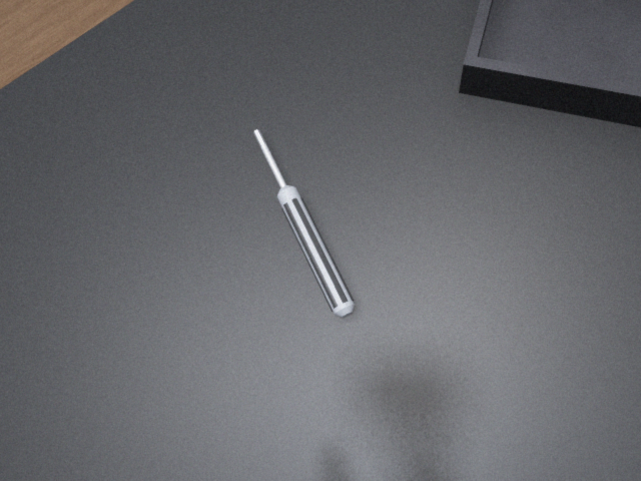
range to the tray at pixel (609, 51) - 345 millimeters
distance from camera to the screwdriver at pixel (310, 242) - 329 millimeters
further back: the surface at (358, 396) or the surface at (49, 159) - the surface at (49, 159)
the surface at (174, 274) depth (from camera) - 346 millimeters
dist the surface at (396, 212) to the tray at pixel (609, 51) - 143 millimeters
